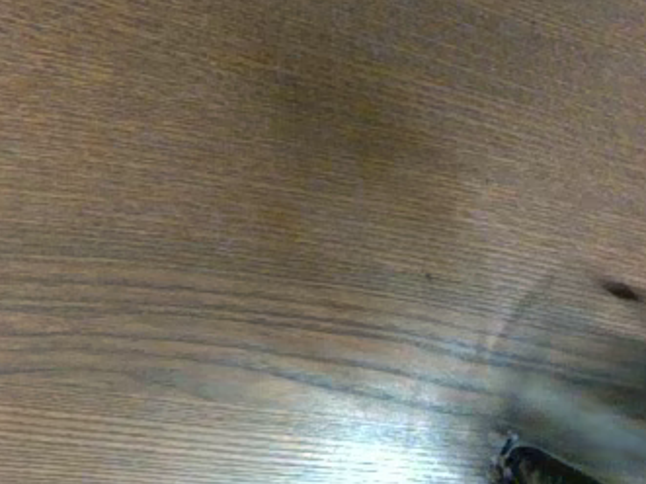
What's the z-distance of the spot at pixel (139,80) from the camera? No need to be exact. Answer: 7 in
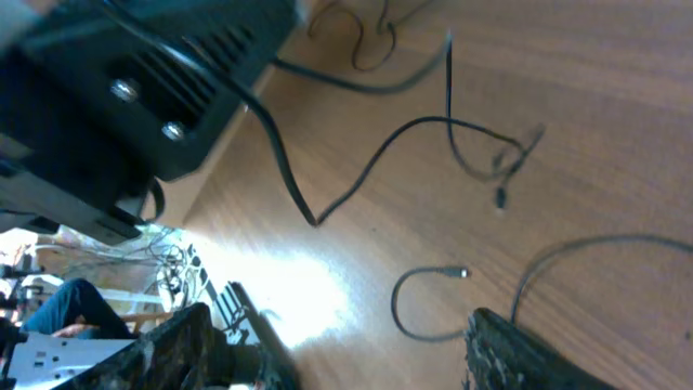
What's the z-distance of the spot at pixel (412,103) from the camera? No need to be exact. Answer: 24 in
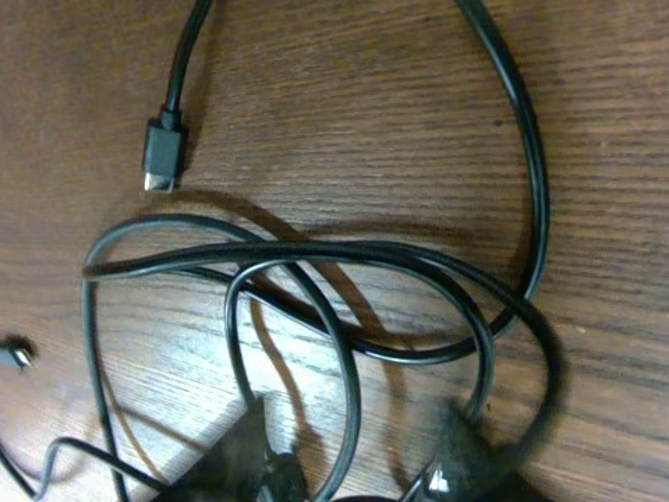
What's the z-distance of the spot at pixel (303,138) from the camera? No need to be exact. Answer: 4 in
